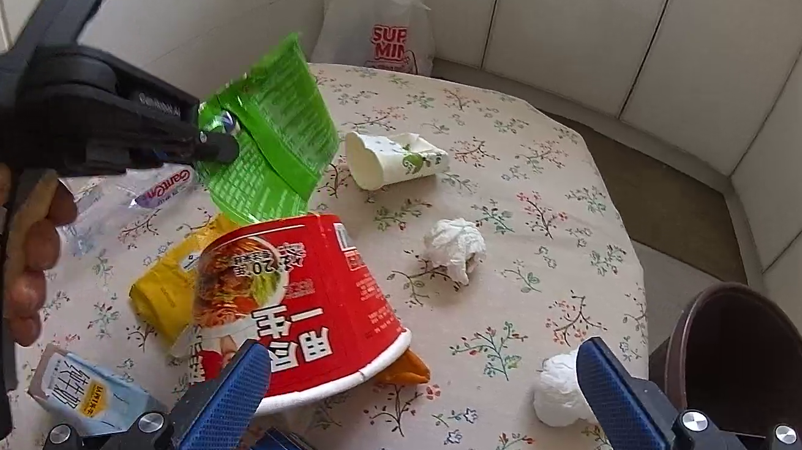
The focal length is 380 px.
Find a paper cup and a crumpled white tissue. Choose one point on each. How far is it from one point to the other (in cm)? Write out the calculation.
Paper cup: pixel (395, 158), depth: about 32.7 cm
Crumpled white tissue: pixel (558, 390), depth: about 21.8 cm
Difference across the image: about 20.1 cm
Depth difference = 32.7 - 21.8 = 10.9 cm
Total distance = sqrt(difference across the image^2 + depth difference^2) = sqrt(20.1^2 + 10.9^2) = 22.9 cm
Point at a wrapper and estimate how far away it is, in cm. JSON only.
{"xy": [272, 133], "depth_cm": 23.4}
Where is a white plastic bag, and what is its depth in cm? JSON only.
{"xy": [377, 4], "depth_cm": 72.8}
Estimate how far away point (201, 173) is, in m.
0.190
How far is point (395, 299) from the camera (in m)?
0.280
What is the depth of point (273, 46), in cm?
71.4
